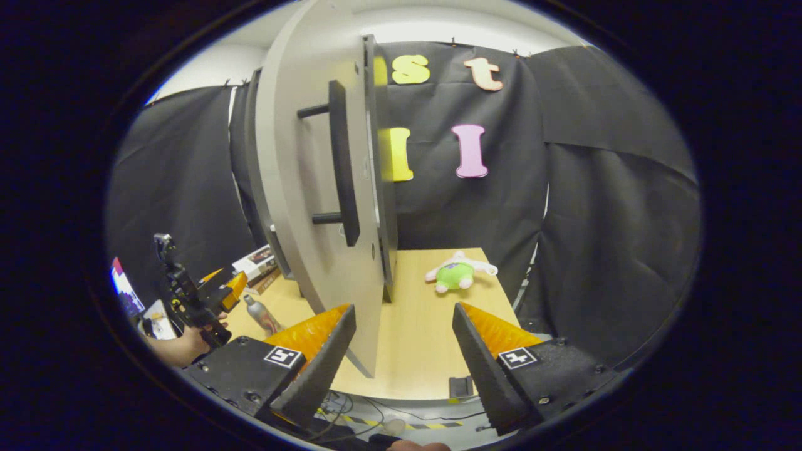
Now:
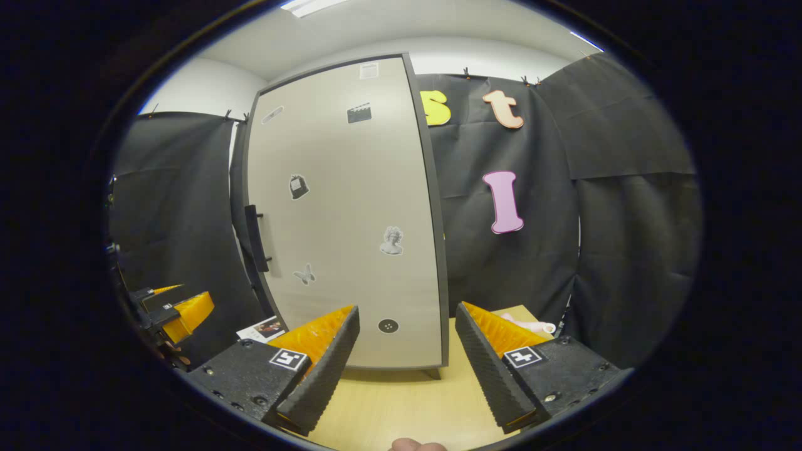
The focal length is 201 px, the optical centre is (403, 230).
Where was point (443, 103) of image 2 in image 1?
[424, 65]
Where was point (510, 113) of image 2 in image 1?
[489, 78]
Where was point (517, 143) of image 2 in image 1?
[492, 103]
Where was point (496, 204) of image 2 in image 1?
[462, 152]
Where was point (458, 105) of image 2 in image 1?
[439, 68]
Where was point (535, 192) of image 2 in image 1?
[504, 147]
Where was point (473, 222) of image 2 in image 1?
[440, 165]
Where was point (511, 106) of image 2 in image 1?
[492, 72]
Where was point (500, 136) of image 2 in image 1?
[476, 96]
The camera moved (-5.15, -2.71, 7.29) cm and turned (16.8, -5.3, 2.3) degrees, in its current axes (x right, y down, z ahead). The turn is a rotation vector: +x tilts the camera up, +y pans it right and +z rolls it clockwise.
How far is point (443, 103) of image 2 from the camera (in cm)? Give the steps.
In image 1: (424, 65)
Lens distortion: too large to triangulate
Depth by eye ≈ 68.3 cm
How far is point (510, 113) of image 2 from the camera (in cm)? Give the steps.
In image 1: (489, 78)
Lens distortion: too large to triangulate
Depth by eye ≈ 61.1 cm
